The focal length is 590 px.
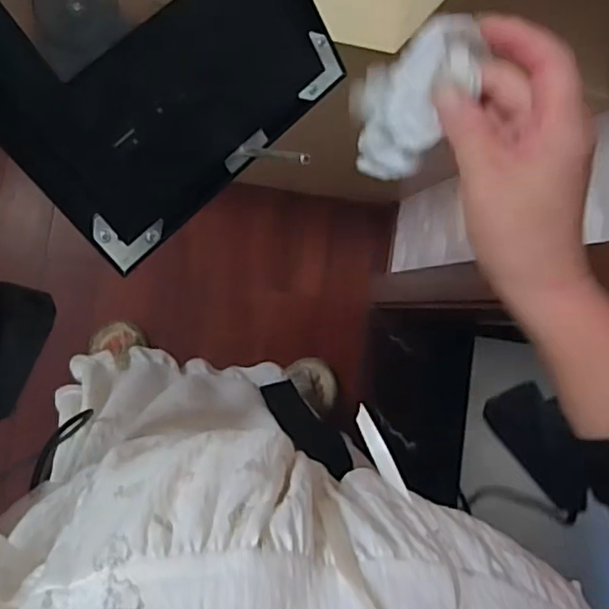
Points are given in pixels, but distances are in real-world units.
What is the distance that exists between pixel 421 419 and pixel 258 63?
1.226 m

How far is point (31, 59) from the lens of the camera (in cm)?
24.6

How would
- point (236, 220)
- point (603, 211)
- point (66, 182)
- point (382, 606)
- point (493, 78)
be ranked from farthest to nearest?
point (236, 220) > point (603, 211) > point (493, 78) > point (66, 182) > point (382, 606)

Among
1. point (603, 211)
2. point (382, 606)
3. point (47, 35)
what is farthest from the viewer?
point (603, 211)

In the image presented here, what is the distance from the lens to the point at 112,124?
10.99 inches

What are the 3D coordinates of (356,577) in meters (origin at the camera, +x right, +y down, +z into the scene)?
(0.016, 0.089, 0.208)

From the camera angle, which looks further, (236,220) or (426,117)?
(236,220)

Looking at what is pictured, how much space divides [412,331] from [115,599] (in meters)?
1.267

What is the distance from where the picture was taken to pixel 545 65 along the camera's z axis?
0.941 feet

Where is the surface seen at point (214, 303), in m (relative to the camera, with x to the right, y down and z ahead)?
(-0.203, -0.006, 1.302)

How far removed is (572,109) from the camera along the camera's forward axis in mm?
285

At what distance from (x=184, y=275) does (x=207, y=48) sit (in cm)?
102.0

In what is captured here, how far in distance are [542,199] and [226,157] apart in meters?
0.162

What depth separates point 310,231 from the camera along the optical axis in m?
1.338

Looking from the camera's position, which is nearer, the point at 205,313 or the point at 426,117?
the point at 426,117

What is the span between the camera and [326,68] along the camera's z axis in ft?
1.131

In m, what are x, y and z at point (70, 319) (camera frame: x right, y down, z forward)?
(-0.528, 0.032, 1.293)

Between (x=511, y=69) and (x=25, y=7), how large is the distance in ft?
0.762

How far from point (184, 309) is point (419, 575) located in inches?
44.81

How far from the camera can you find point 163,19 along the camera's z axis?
0.907 feet

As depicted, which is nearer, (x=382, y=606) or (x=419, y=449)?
(x=382, y=606)

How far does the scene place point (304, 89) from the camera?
0.343 metres

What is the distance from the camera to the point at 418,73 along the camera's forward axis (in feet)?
1.020
